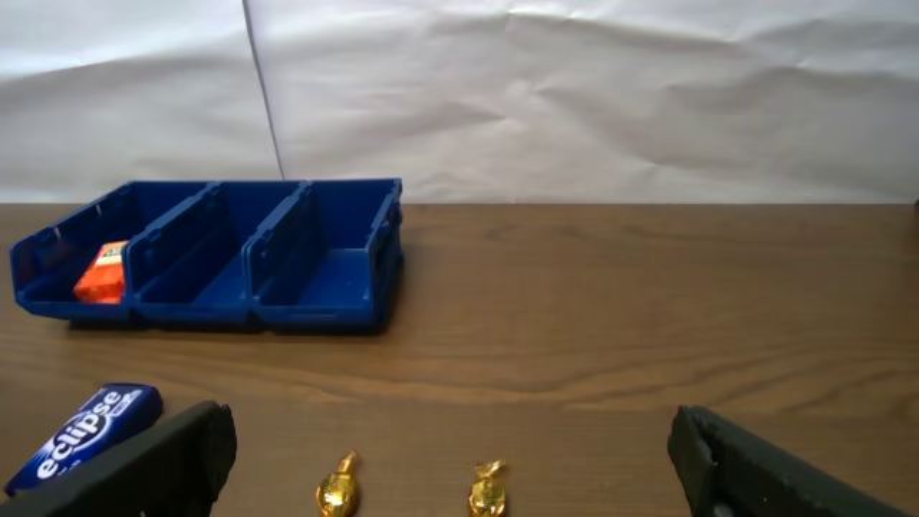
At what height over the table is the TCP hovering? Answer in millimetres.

175 mm

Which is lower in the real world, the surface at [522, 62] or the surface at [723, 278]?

The surface at [723, 278]

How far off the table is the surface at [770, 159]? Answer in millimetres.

59 mm

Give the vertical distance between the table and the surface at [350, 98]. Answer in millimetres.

136 mm

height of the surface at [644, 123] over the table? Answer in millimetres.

103 mm

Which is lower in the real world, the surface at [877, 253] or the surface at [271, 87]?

The surface at [877, 253]

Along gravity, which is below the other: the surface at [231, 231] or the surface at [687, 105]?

The surface at [231, 231]

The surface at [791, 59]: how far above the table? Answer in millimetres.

170 mm

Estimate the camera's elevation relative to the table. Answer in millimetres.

253 mm

